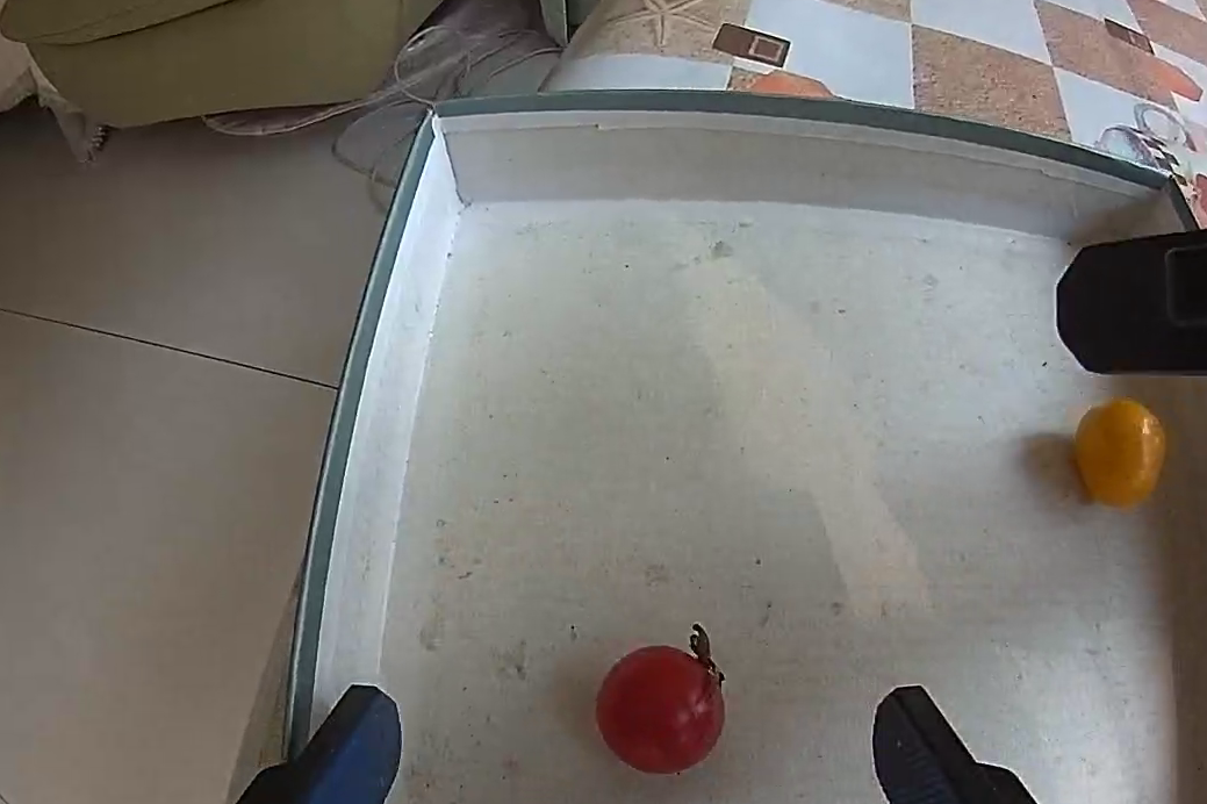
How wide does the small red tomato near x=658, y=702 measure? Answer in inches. Roughly 0.9 inches.
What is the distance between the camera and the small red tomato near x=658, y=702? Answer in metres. It's 0.119 metres away.
